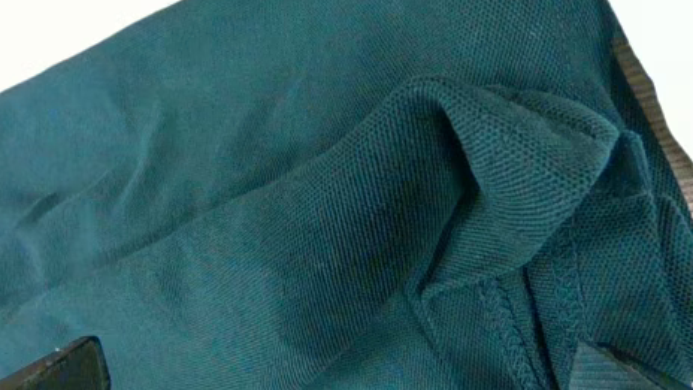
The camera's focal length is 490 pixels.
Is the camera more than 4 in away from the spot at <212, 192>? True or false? true
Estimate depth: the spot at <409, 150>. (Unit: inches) It's roughly 4.3 in from the lens.
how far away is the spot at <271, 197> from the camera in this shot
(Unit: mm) 128 mm, roughly.
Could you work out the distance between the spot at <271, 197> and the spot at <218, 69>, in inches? roughly 2.7 in
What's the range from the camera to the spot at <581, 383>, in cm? The depth is 9.3 cm.
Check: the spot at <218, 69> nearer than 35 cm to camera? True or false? true
